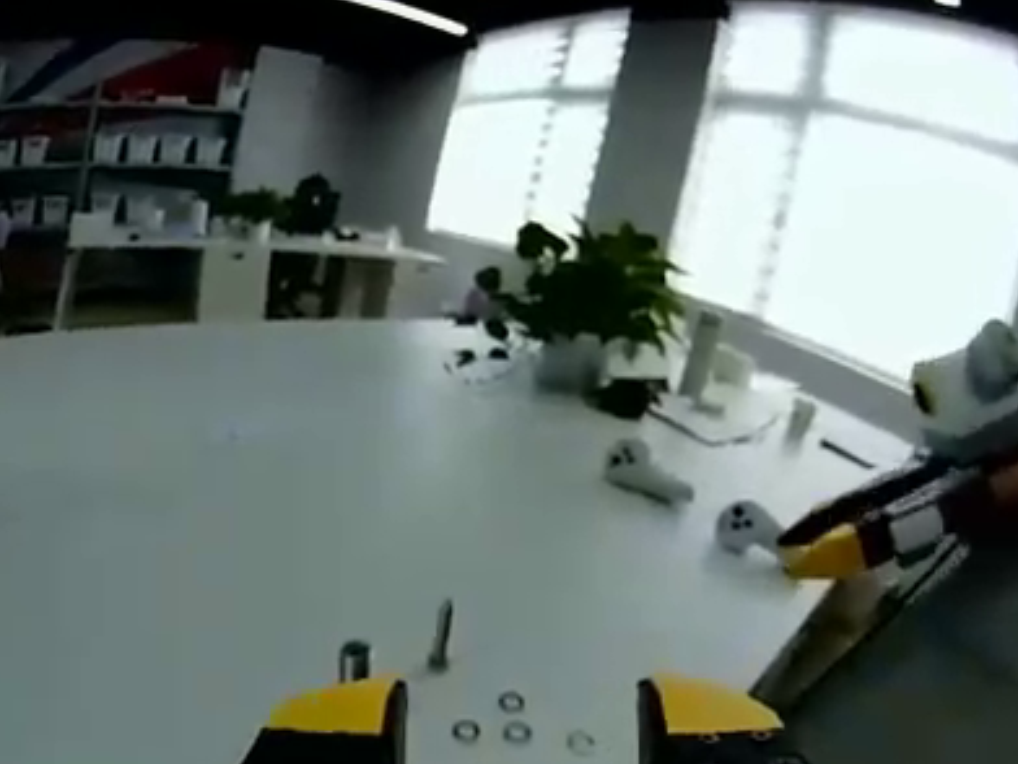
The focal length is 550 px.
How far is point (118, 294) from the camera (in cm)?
391.6
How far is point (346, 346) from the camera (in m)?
1.086
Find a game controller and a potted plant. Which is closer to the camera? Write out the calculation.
Game controller: pixel (629, 469), depth ≈ 73.1 cm
Potted plant: pixel (595, 287), depth ≈ 105.8 cm
Compare the depths: 73.1 < 105.8
Closer to the camera: game controller
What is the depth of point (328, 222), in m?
3.697
